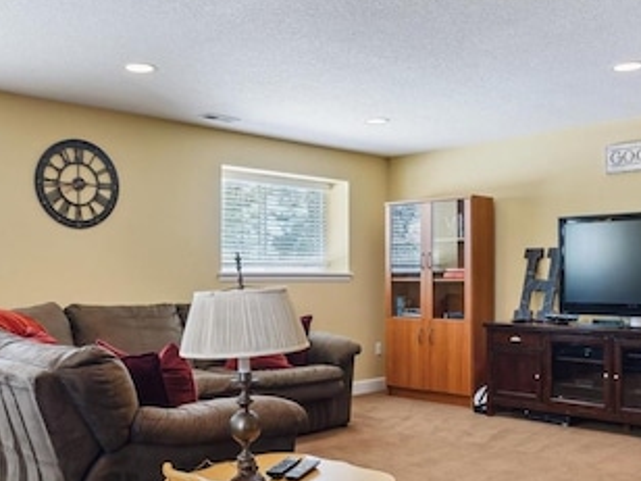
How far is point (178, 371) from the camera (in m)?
2.727
